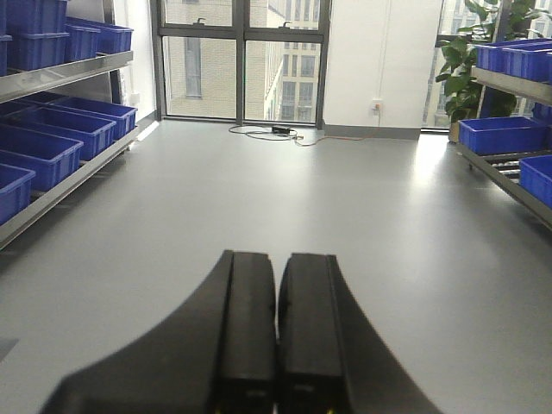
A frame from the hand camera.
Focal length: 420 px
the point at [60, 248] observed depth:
187 cm
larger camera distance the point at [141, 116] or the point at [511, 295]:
the point at [141, 116]
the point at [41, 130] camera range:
239 cm
